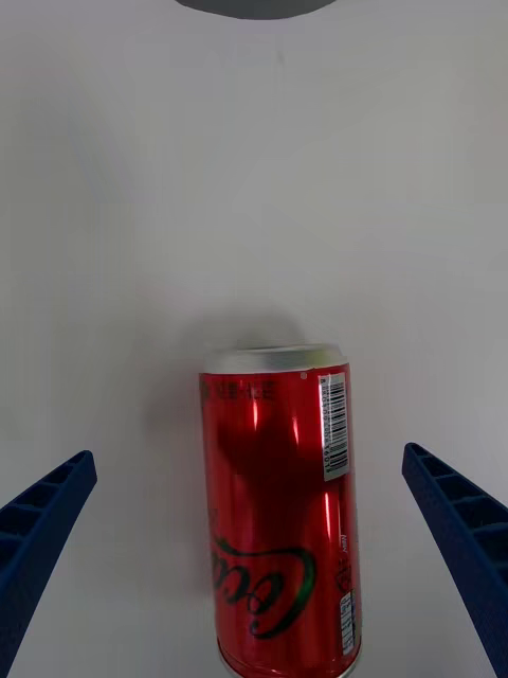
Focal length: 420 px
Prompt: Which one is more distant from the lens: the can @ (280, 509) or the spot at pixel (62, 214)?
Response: The spot at pixel (62, 214)

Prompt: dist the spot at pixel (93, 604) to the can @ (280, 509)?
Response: 3.7 inches

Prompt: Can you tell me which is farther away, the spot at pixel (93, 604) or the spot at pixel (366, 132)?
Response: The spot at pixel (366, 132)

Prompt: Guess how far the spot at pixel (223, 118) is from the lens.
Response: 6.8 inches

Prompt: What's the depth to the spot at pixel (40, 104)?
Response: 6.2 inches

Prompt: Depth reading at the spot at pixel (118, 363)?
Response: 6.4 inches

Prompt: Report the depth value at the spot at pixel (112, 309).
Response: 6.4 inches

